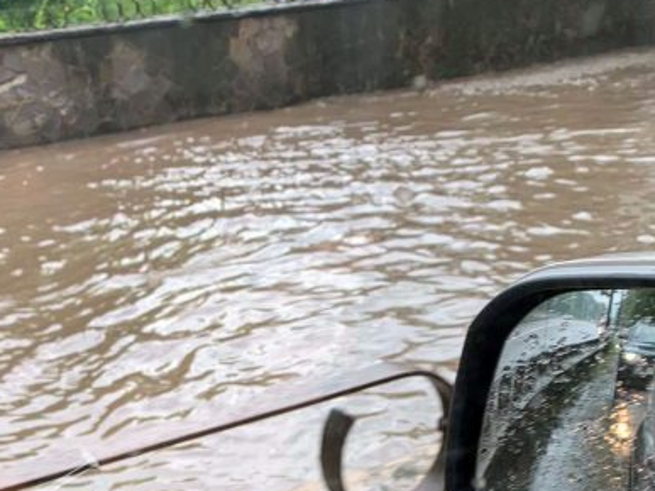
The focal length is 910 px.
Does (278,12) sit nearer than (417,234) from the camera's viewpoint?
No

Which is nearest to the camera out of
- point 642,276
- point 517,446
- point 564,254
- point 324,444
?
point 642,276

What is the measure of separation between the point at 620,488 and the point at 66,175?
7847mm

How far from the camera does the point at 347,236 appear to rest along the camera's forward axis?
269 inches

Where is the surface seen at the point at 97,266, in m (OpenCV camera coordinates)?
(-1.64, 0.15, 6.47)

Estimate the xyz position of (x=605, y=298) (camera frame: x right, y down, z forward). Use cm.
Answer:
(53, 10, 172)

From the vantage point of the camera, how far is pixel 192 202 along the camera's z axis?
7.81m

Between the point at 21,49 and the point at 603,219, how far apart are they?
6.19 metres

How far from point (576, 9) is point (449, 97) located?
10.9 ft

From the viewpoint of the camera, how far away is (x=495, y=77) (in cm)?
1250

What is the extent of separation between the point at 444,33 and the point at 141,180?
5.39 m

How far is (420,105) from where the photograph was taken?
11012 mm

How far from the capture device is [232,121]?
10674 millimetres

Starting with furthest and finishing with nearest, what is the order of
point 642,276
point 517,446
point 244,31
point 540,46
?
point 540,46 → point 244,31 → point 517,446 → point 642,276

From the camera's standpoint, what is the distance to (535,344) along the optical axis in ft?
6.01

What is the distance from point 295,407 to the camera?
228 centimetres

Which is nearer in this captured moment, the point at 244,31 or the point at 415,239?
the point at 415,239

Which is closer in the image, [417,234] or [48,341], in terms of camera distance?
[48,341]

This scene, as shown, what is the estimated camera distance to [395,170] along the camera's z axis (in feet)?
27.7

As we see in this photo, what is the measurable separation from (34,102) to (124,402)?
593 centimetres

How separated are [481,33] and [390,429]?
30.0ft

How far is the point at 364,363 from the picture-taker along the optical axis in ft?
16.1

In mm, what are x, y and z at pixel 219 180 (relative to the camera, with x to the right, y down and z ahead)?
(-1002, -603, 8394)
